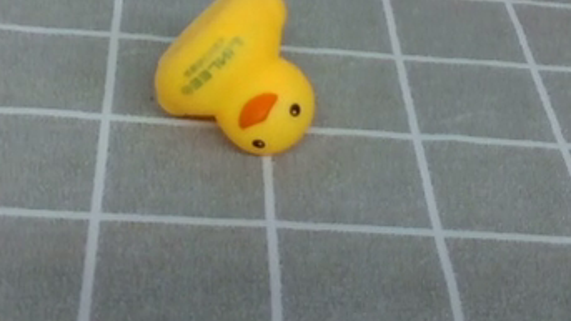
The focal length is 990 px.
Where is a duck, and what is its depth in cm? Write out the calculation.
Position in the image: (233, 82)
Opposite edges: (182, 33), (315, 99)
Apparent span = sqrt((315 - 182)**2 + (99 - 33)**2) = 148 px
Actual span ~ 4.6 cm
Depth = focal length * actual span / apparent span = 990 * 4.6 / 148 = 30.8 cm
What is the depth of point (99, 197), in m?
0.287
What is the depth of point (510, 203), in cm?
30.7
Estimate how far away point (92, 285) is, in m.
0.264
